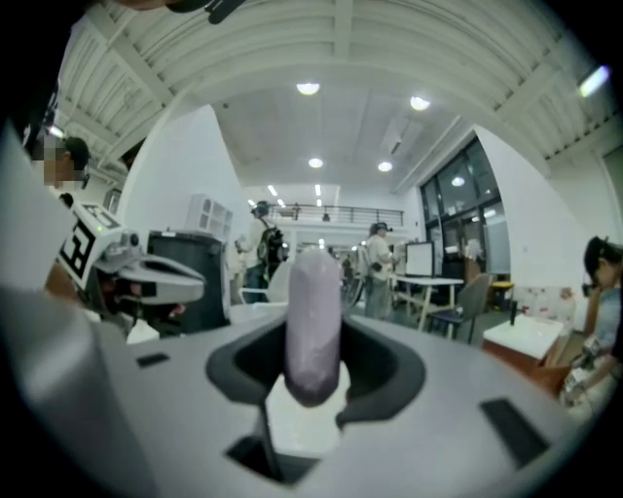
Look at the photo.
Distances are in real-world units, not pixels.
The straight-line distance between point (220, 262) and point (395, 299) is 3.39m.
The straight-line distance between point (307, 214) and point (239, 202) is 3.56m.
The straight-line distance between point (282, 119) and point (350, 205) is 4.52m.
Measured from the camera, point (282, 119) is 3.78m away.
